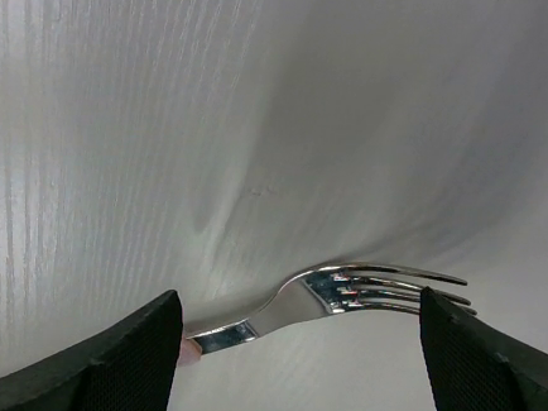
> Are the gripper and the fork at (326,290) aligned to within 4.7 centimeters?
Yes.
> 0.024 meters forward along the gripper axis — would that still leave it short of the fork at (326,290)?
No.
